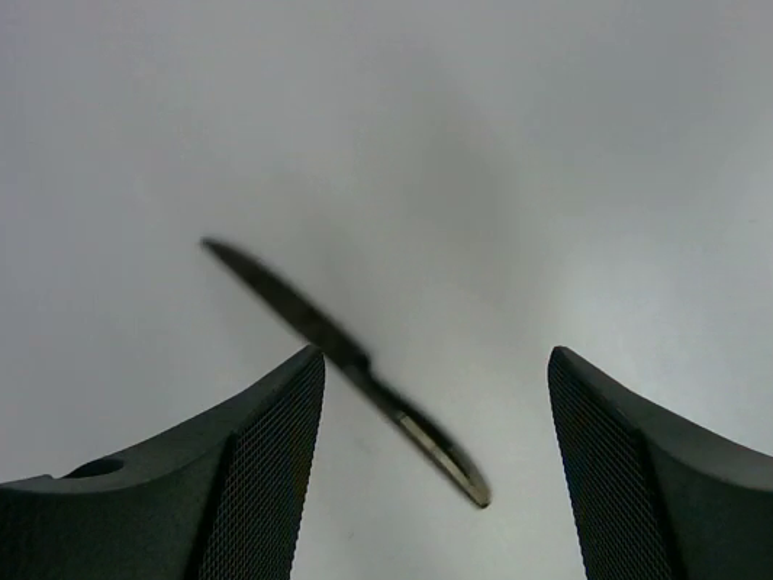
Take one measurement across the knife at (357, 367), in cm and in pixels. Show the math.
Real size ~ 20.3 cm
Endpoints: (228, 243), (491, 495)
Apparent size = sqrt((491 - 228)**2 + (495 - 243)**2) = 364 px
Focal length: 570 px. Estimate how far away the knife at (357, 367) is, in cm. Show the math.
Distance = focal length * real size / apparent size = 570 * 20.3 / 364 = 31.8 cm
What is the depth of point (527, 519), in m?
0.310
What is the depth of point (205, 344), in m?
0.329
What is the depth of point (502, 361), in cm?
30.5
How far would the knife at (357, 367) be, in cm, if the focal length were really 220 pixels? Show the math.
Distance = focal length * real size / apparent size = 220 * 20.3 / 364 = 12.3 cm
